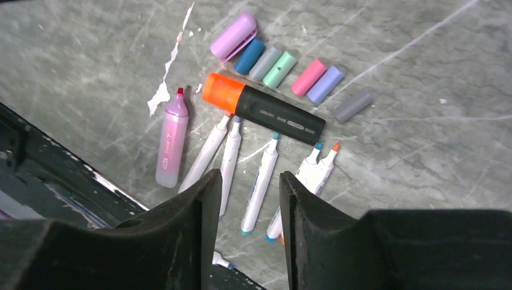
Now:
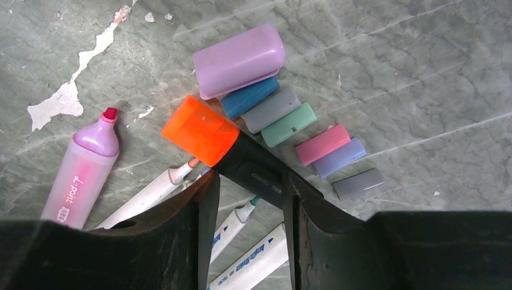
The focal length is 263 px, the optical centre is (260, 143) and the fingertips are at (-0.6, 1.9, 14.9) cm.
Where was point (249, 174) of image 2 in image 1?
[258, 112]
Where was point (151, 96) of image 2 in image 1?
[199, 78]
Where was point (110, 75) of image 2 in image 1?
[179, 72]
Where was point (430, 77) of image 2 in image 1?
[372, 2]
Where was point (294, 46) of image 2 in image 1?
[267, 19]
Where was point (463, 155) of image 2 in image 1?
[447, 55]
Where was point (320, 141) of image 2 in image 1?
[304, 75]
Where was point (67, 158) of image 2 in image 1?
[164, 123]
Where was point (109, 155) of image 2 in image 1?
[183, 116]
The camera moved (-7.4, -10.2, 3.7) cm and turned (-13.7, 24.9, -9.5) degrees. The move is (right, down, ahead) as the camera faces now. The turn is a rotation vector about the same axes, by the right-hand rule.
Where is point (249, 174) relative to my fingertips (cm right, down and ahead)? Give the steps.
Same point in image 1: (258, 112)
Lens distortion: small
Corrected for the turn = (258, 112) rotated by (13.7, -24.9, 9.5) degrees = (144, 27)
Shift in y = 27 - 174 = -147 px
Pixels from centre = 27 - 143 = -116 px
Depth = (focal length * move down - pixels from centre * move ahead) / shift = (263 * (-10.2) - (-116) * 3.7) / (-147) = (-2682.6 - (-429.2)) / (-147) = -2253.4 / (-147) = 15.3 cm
Right of the camera = (x - centre x) * depth / focal length = (249 - 260) * 15.3 / 263 = -0.6 cm
Down from the camera = (y - centre y) * depth / focal length = (174 - 143) * 15.3 / 263 = 1.8 cm
Offset = (right, down, depth) - fingertips = (-0.6, 1.8, 15.3) - (-0.6, 1.9, 14.9) = (0.0, -0.1, 0.4) cm
Between the fingers? yes
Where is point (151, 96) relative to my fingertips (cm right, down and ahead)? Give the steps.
Same point in image 1: (199, 78)
Lens distortion: small
Corrected for the turn = (199, 78) rotated by (13.7, -24.9, 9.5) degrees = (62, -46)
Shift in y = -46 - 96 = -142 px
Pixels from centre = -46 - 143 = -189 px
Depth = (focal length * move down - pixels from centre * move ahead) / shift = (263 * (-10.2) - (-189) * 3.7) / (-142) = (-2682.6 - (-699.3)) / (-142) = -1983.3 / (-142) = 14.0 cm
Right of the camera = (x - centre x) * depth / focal length = (151 - 260) * 14.0 / 263 = -5.8 cm
Down from the camera = (y - centre y) * depth / focal length = (96 - 143) * 14.0 / 263 = -2.5 cm
Offset = (right, down, depth) - fingertips = (-5.8, -2.5, 14.0) - (-0.6, 1.9, 14.9) = (-5.2, -4.4, -0.9) cm
Between the fingers? no
